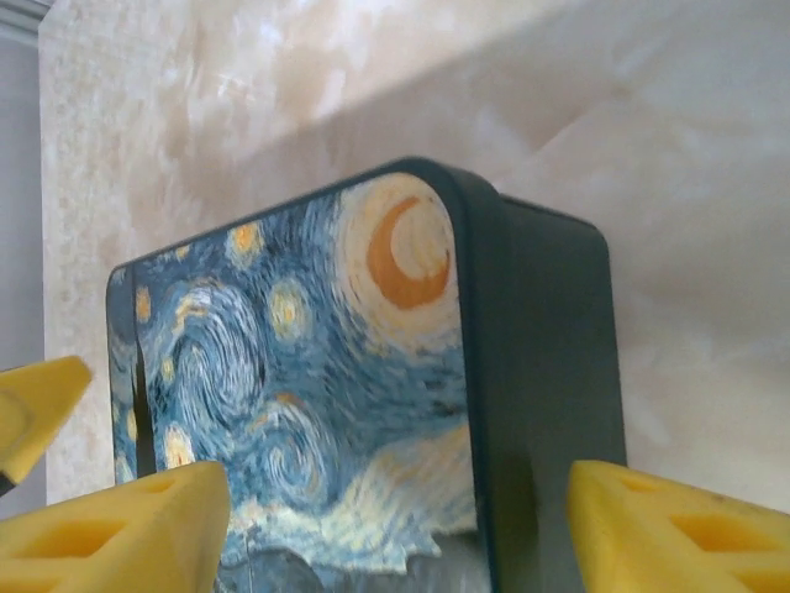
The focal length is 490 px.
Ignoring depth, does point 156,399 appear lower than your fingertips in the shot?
no

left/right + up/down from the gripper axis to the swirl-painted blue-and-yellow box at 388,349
left: 0.2 cm, then up: 2.4 cm

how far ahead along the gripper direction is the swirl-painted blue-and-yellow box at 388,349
1.2 cm

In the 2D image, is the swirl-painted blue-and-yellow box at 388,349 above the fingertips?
yes

